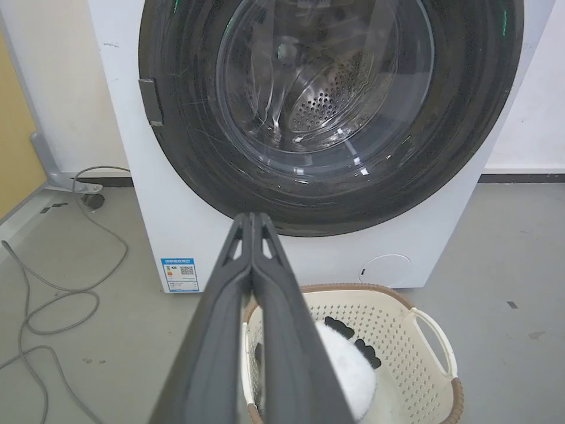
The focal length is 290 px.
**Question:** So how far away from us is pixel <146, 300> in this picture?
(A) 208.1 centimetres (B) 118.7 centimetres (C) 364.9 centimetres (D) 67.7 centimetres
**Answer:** (D)

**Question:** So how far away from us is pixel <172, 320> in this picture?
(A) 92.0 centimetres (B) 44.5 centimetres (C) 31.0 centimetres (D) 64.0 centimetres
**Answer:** (D)

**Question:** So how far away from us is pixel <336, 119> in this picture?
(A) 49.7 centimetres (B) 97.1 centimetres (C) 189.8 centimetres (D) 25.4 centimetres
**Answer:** (A)

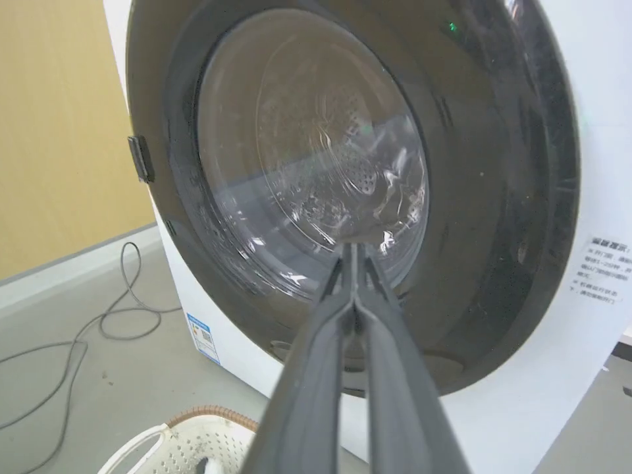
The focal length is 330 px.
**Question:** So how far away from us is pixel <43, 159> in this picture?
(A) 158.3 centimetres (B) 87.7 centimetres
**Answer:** (B)

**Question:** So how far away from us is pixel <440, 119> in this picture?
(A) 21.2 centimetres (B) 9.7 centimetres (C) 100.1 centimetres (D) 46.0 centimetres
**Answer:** (A)

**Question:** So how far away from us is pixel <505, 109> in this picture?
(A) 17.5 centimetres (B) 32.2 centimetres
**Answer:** (A)

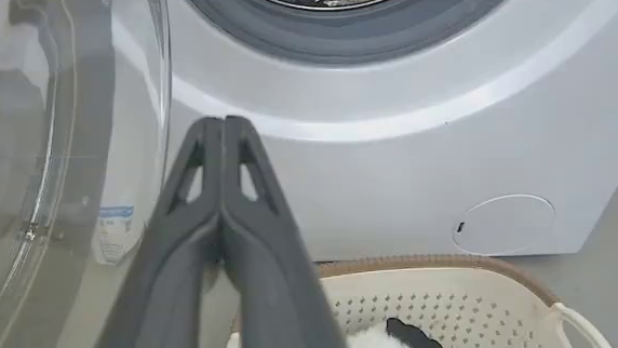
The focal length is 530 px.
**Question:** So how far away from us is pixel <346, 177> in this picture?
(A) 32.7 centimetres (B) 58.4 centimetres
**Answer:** (B)

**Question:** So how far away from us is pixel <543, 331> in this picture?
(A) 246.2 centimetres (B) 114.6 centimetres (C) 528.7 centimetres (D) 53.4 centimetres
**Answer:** (D)

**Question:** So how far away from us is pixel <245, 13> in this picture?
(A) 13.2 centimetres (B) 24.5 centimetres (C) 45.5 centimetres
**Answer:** (C)

